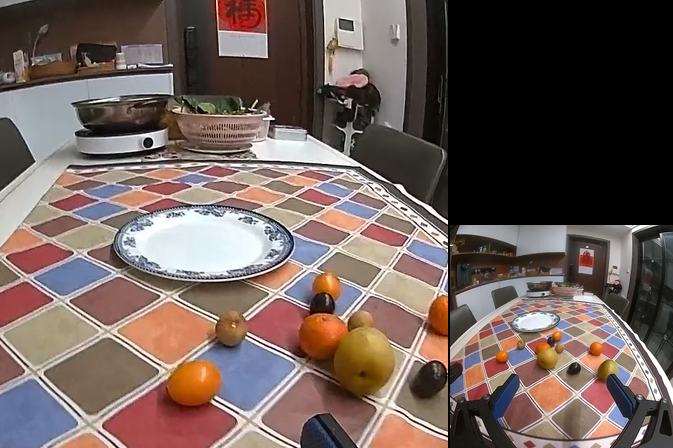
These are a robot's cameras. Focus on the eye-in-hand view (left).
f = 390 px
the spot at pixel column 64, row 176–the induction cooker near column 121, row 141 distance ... 0.19 m
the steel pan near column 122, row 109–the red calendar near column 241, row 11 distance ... 1.90 m
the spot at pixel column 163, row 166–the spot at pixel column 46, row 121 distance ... 1.47 m
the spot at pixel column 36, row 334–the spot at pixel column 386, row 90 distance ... 2.37 m
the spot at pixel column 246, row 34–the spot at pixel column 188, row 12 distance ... 0.40 m
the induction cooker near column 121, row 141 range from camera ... 0.93 m
